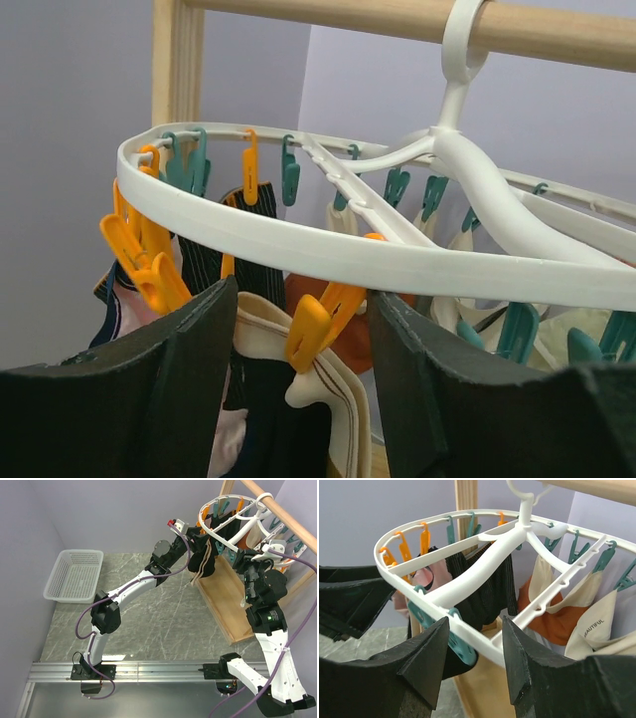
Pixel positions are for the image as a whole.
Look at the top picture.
Measured against the claw, the waistband seen at (x=343, y=398) lies right.
The depth of the orange clip seen at (x=318, y=325) is 14.1 centimetres.
